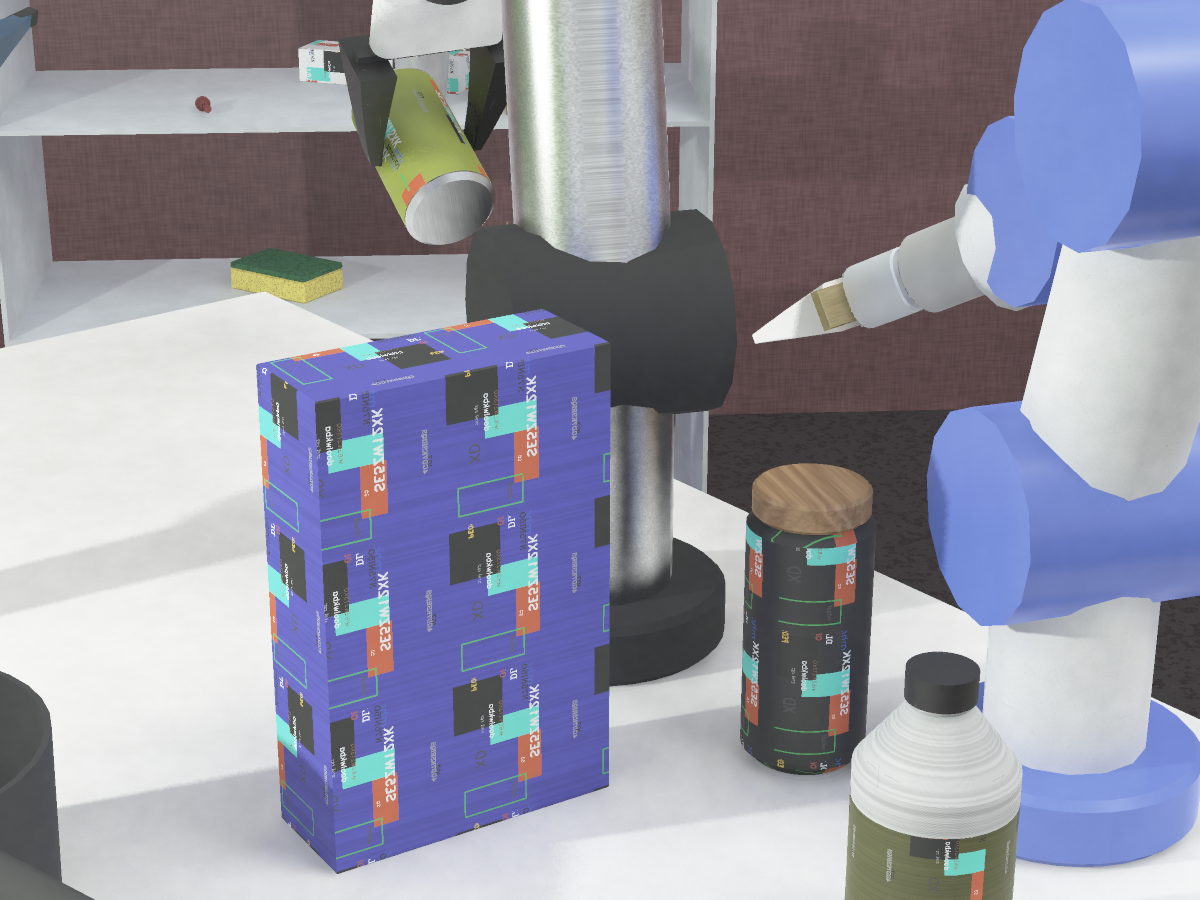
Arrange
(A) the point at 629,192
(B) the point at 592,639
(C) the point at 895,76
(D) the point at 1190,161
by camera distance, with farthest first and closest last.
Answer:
(C) the point at 895,76 → (A) the point at 629,192 → (B) the point at 592,639 → (D) the point at 1190,161

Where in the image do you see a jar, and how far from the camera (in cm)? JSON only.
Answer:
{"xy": [807, 617], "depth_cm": 108.6}

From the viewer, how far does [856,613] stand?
1094 millimetres

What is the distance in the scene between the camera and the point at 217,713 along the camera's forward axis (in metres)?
1.182

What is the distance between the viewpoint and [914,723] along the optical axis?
0.912m

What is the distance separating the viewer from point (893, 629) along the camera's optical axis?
127.7 centimetres

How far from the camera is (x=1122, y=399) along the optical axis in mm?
964

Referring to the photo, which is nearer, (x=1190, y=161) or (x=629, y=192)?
(x=1190, y=161)

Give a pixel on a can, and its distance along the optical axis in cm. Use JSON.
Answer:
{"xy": [432, 165], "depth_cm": 153.1}

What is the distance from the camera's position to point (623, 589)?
1222 millimetres

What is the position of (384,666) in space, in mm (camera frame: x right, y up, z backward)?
(-97, -97, -1015)

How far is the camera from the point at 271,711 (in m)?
1.184

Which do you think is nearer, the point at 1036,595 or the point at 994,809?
the point at 994,809

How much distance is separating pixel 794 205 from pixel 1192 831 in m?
2.287

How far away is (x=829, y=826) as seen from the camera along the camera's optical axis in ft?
3.538

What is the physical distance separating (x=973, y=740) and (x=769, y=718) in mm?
215

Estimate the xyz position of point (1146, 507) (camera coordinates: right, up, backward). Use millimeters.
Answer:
(241, -25, -999)

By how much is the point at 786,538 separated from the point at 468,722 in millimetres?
174

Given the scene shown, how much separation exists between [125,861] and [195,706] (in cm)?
15.2
